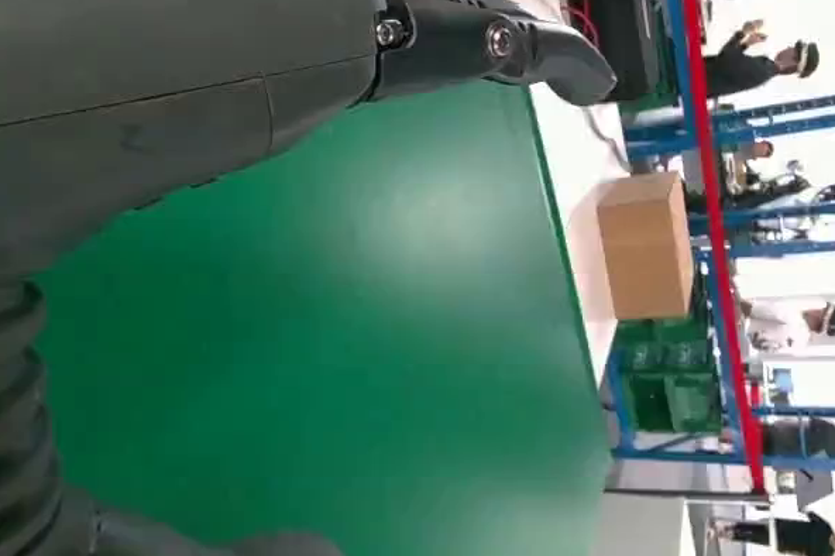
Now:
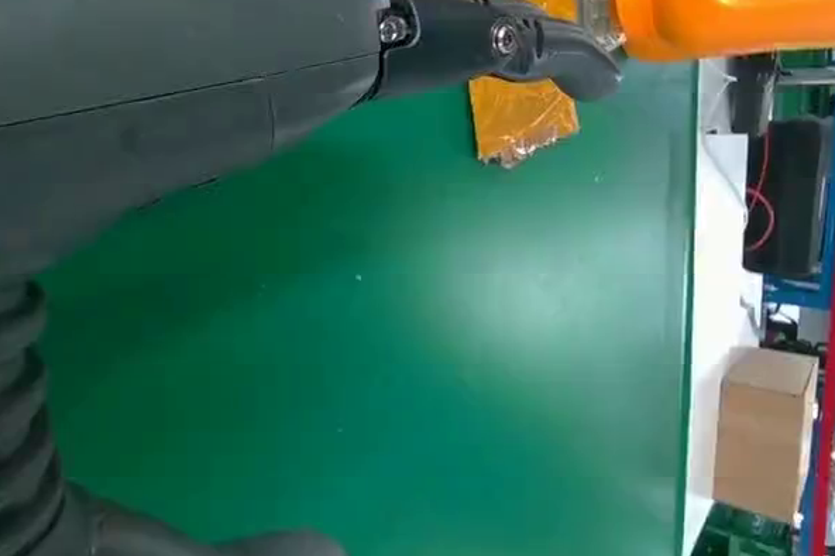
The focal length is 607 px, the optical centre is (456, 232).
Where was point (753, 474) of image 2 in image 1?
[644, 282]
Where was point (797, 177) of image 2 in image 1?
[617, 0]
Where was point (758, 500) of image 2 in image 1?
[653, 304]
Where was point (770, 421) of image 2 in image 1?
[646, 231]
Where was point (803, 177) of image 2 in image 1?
out of view
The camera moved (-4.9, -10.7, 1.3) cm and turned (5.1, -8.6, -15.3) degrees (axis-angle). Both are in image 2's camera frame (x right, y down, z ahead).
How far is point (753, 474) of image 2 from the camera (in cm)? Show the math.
In image 1: (644, 282)
Lens distortion: small
Corrected for the turn = (644, 282) rotated by (-5.1, 8.6, 15.3) degrees = (723, 405)
Disparity in y = 405 − 474 = -69 px
Pixels from centre = 405 − 232 = 173 px
Depth = (focal length × move down − pixels from centre × move ahead) ÷ disparity = (607 × (-10.7) − 173 × 1.3) ÷ (-69) = (-6494.9 − 224.9) ÷ (-69) = -6719.8 ÷ (-69) = 97.4 cm
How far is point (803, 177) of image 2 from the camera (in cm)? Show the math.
In image 1: out of view, so can't triangulate
Estimated depth ≈ 94.2 cm
